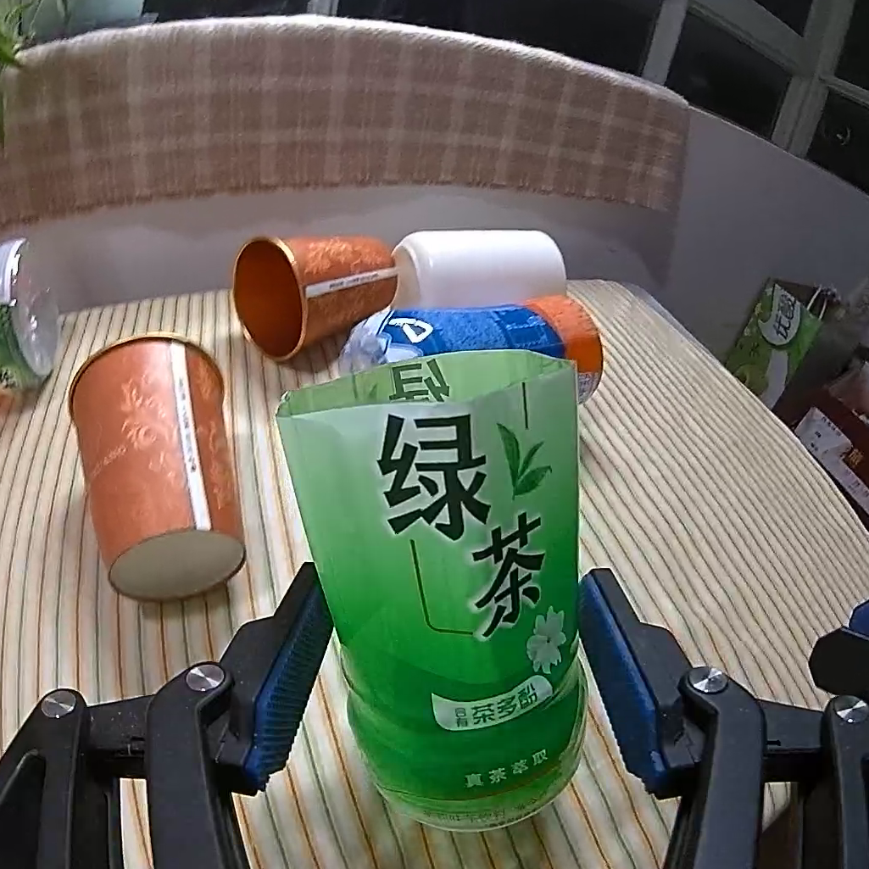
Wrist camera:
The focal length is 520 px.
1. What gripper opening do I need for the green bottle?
51 mm
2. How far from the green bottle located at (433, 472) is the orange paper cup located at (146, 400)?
135 mm
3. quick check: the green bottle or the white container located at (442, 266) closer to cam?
The green bottle
